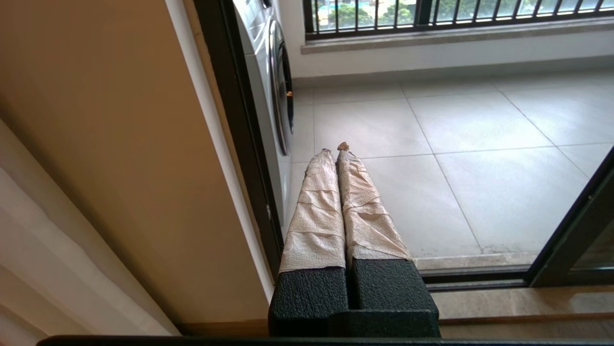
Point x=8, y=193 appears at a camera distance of 44.5 centimetres.
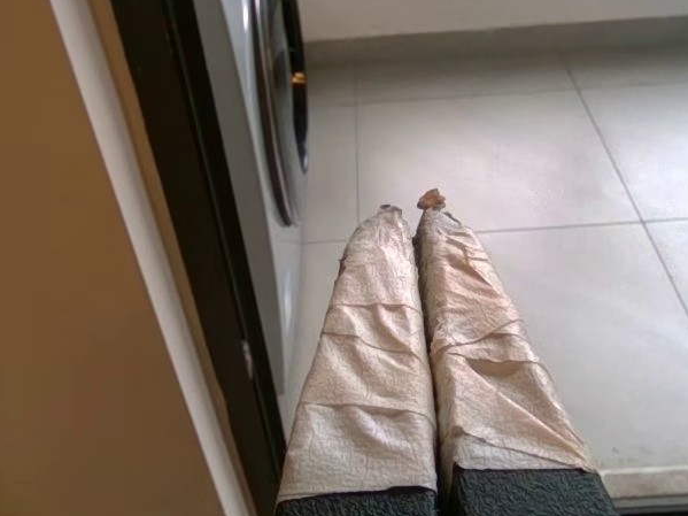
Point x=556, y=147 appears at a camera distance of 190.0 centimetres.
